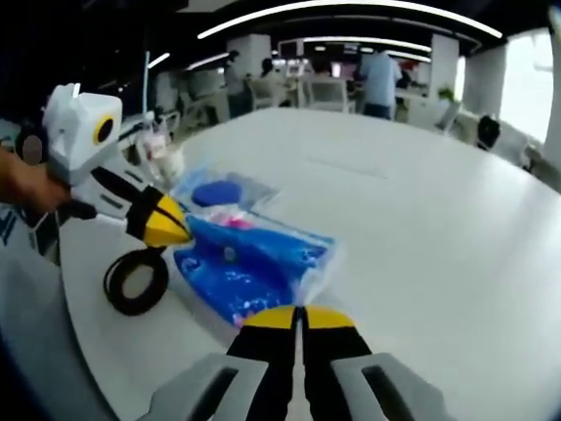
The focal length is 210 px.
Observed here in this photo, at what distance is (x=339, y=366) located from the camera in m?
0.050

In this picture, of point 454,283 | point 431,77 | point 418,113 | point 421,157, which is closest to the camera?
point 454,283

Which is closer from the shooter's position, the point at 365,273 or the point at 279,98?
the point at 365,273

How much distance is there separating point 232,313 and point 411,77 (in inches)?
223.16

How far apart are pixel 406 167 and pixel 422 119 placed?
2.616m

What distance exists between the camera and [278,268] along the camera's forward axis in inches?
5.89

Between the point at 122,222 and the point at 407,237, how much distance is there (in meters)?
0.335

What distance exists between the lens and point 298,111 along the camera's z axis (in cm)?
93.6

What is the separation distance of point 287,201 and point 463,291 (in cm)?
30.0

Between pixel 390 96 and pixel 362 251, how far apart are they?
2.601m

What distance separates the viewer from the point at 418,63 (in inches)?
125.18

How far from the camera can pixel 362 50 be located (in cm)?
226.7

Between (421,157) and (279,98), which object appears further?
(279,98)

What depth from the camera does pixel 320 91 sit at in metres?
2.103

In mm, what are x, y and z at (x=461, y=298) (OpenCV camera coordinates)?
(216, 106, 160)

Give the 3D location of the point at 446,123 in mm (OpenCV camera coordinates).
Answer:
(1625, -889, 1435)

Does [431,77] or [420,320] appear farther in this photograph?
[431,77]

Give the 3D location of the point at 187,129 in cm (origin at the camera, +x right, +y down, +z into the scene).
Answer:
(-198.5, -170.0, 381.7)

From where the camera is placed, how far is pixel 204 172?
42.1cm

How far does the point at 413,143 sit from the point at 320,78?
1.918 m

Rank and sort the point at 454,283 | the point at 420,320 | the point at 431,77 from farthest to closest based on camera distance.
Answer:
the point at 431,77, the point at 454,283, the point at 420,320

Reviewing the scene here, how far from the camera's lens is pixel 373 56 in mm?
1778

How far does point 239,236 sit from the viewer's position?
173 mm
